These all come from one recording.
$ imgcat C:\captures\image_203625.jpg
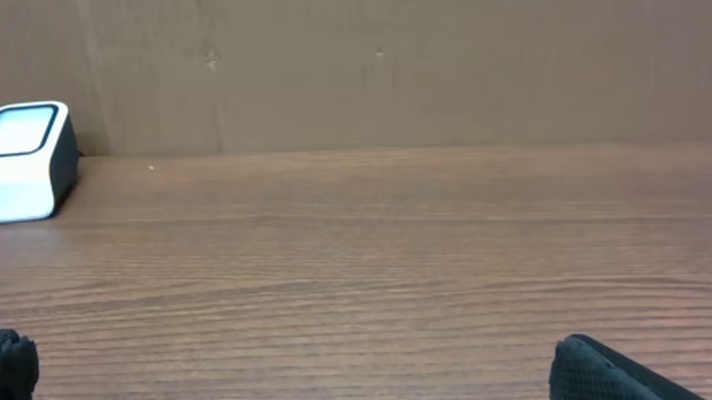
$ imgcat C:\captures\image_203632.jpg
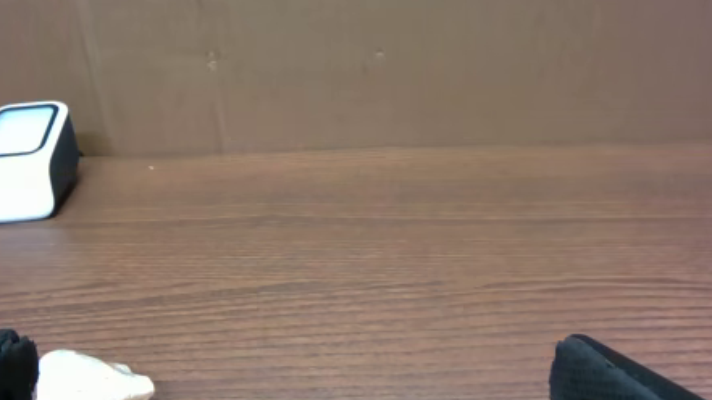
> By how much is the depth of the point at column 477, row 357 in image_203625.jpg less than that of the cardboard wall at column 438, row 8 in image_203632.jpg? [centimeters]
21.4 cm
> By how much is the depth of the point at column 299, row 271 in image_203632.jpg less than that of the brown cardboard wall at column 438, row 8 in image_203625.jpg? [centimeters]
13.4 cm
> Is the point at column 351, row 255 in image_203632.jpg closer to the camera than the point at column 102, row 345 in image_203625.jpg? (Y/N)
N
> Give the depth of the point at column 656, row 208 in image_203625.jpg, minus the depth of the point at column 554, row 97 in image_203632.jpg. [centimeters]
-11.2 cm
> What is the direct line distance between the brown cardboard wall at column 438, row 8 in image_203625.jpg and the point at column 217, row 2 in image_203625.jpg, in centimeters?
23.9 cm
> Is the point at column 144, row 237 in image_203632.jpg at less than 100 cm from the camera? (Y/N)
Y
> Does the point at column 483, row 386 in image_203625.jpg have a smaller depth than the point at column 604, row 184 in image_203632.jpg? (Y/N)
Y
